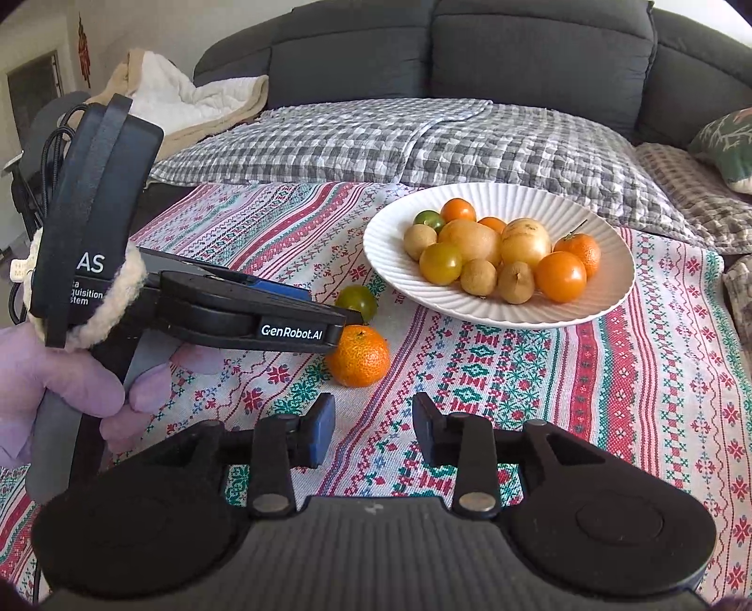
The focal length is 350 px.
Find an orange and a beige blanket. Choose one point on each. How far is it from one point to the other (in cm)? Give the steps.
Orange: pixel (358, 361), depth ≈ 18.8 cm
Beige blanket: pixel (189, 113), depth ≈ 94.4 cm
Offset in the image plane ≈ 97.9 cm
Depth offset = 94.4 - 18.8 = 75.6 cm
Total distance = sqrt(offset in the image plane^2 + depth offset^2) = sqrt(97.9^2 + 75.6^2) = 123.7 cm
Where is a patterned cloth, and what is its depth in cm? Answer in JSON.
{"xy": [651, 382], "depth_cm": 16.4}
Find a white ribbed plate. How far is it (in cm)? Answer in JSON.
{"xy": [507, 202], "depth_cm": 30.7}
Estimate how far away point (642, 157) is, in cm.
50.1
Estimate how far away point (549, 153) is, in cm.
35.0
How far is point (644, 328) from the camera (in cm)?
20.3
